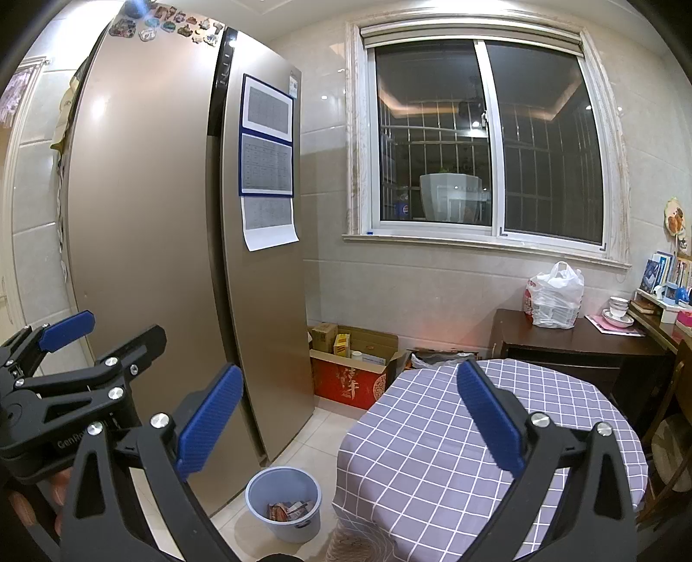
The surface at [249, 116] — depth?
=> 69.7 centimeters
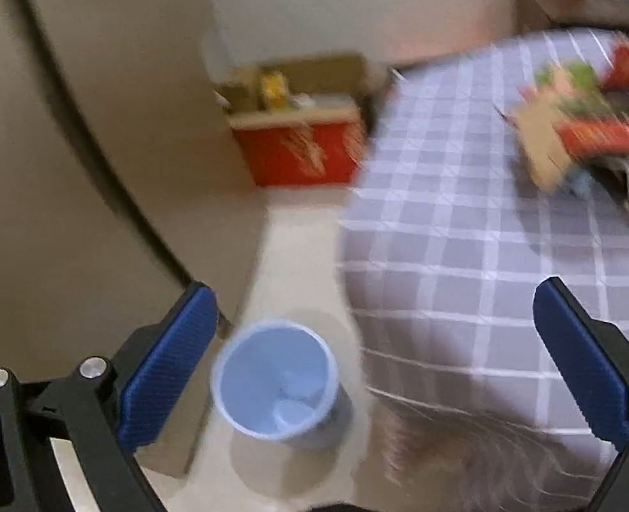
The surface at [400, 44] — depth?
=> 110.3 centimeters
